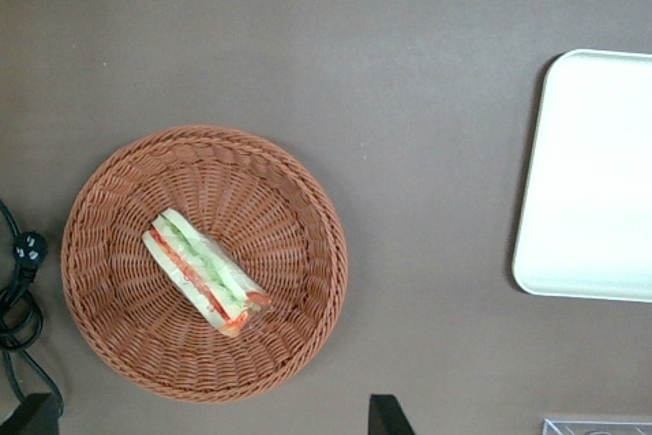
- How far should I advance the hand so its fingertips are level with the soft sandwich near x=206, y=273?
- About 0.330 m.
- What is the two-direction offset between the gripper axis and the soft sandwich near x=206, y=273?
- The gripper should go 0.033 m left and 0.041 m down.
